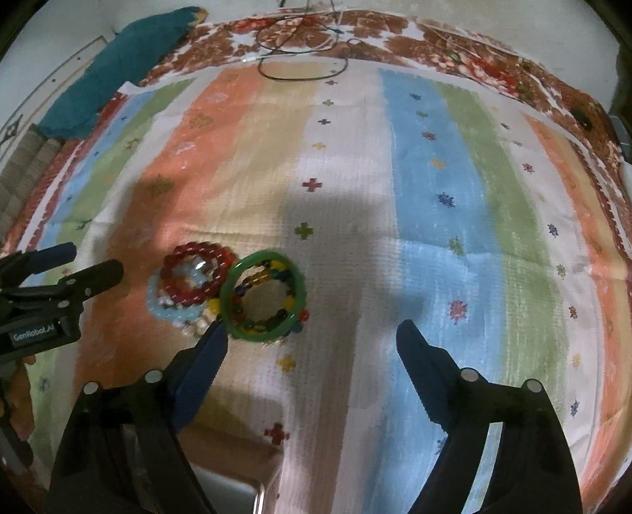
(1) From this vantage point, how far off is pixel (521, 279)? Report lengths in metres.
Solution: Maybe 0.192 metres.
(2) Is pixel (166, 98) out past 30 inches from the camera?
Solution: No
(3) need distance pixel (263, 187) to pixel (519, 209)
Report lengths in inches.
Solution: About 12.1 inches apart.
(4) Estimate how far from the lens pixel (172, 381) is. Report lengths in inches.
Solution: I'd say 2.7 inches.
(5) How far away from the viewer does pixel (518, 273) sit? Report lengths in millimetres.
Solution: Looks like 195 millimetres.
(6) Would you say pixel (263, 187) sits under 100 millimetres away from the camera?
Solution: No
